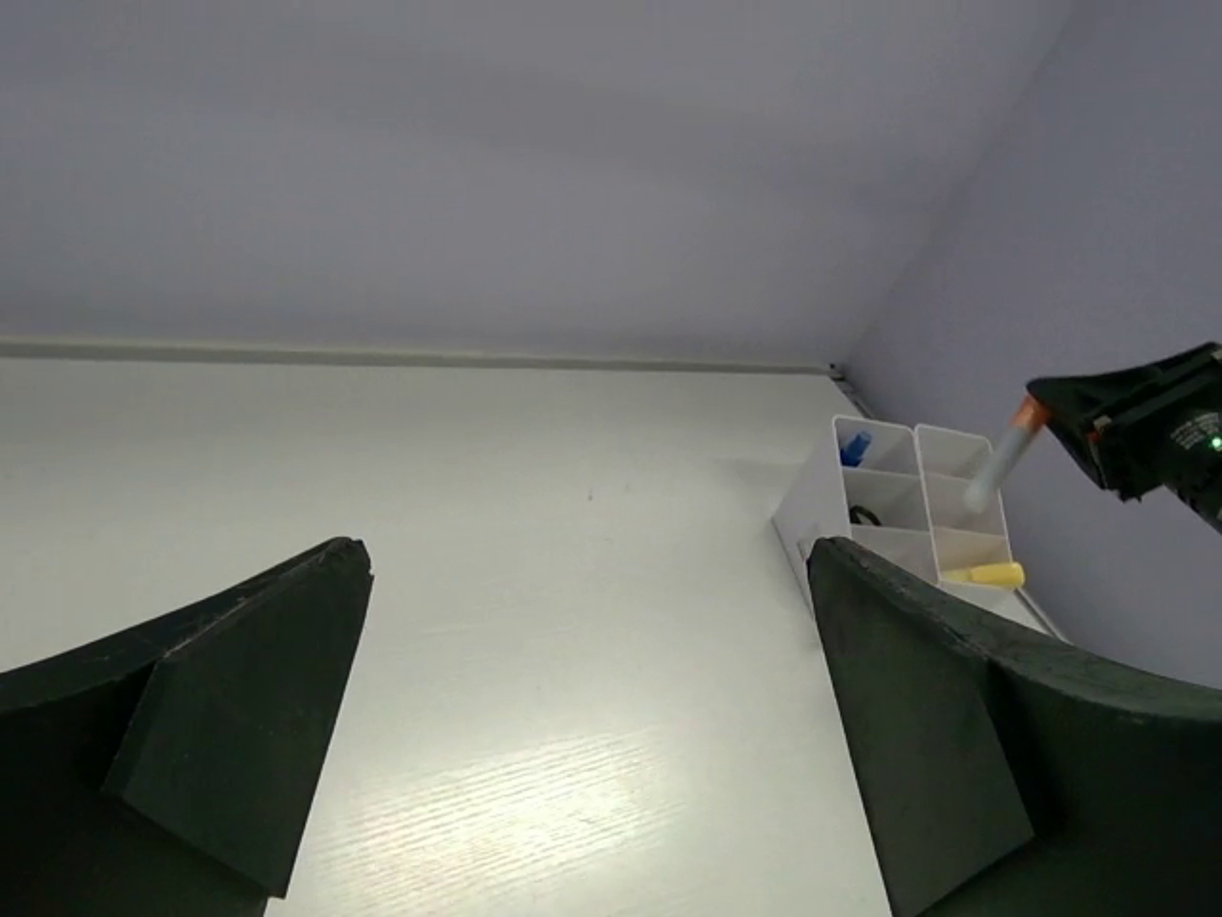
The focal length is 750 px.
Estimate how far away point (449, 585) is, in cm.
57.6
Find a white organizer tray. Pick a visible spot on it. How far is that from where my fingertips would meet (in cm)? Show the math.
Where the fingertips would meet: at (587, 551), depth ≈ 14.9 cm
White organizer tray: at (913, 472), depth ≈ 71.4 cm
Ahead = object depth - fingertip depth = 71.4 - 14.9 = 56.5 cm
Right of the fingertips ≈ 29.1 cm
Down from the fingertips ≈ -1.3 cm
Straight-line distance = √(ahead² + right² + down²) = √(56.5² + 29.1² + (-1.3)²) = 63.6 cm
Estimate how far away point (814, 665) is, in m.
0.644
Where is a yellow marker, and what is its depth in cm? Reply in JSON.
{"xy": [990, 574], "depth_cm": 70.3}
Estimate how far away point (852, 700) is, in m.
0.127
